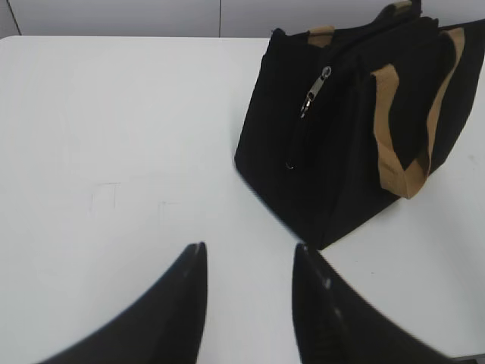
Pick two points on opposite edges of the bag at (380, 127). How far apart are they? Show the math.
Real size ~ 23.9 cm
Edge pixels: (253, 91), (452, 148)
Size in the image = sqrt((452 - 253)**2 + (148 - 91)**2) = 207 px
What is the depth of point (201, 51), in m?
0.683
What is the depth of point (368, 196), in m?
0.384
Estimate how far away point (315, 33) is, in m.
0.339
